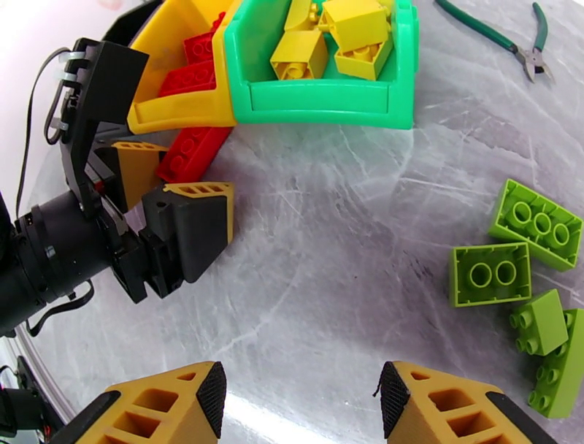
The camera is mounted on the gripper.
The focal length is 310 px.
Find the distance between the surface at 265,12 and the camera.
The distance between the camera and the surface at 265,12 comes out to 0.194 meters.
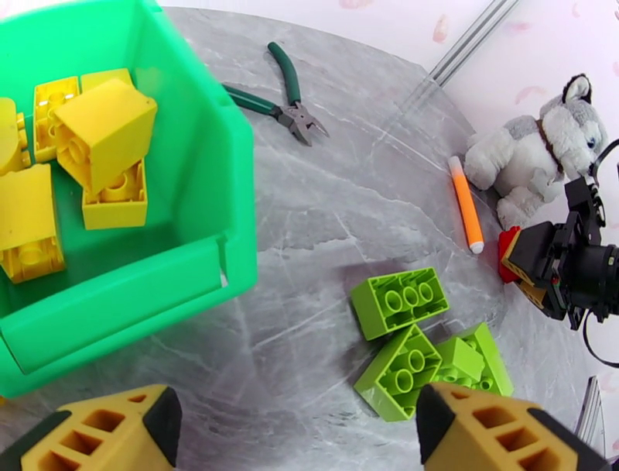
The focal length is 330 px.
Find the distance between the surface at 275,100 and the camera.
The distance between the camera and the surface at 275,100 comes out to 0.256 meters.
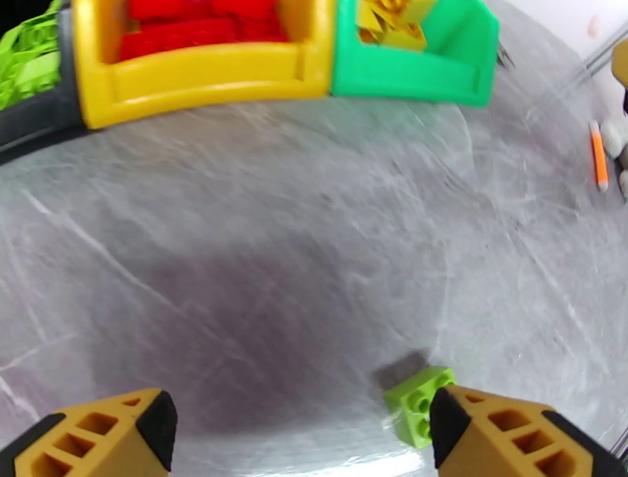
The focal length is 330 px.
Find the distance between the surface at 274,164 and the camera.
The distance between the camera and the surface at 274,164 comes out to 0.167 meters.
